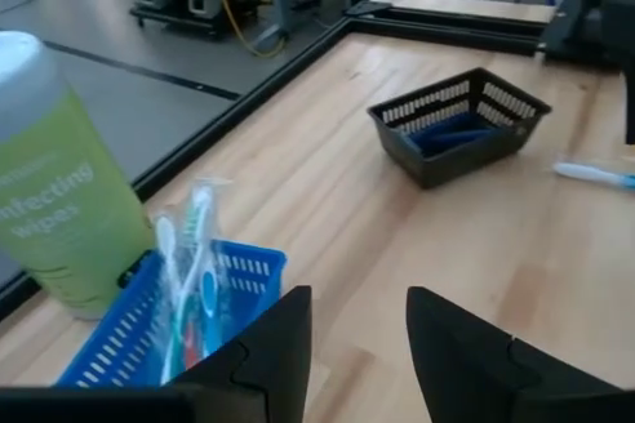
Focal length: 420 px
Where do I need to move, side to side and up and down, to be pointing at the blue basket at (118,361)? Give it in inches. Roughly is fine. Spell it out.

six inches left and five inches down

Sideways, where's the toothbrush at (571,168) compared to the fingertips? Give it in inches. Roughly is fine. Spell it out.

nine inches right

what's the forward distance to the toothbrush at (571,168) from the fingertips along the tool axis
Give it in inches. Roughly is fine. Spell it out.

thirteen inches

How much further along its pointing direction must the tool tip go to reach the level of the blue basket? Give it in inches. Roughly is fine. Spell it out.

six inches

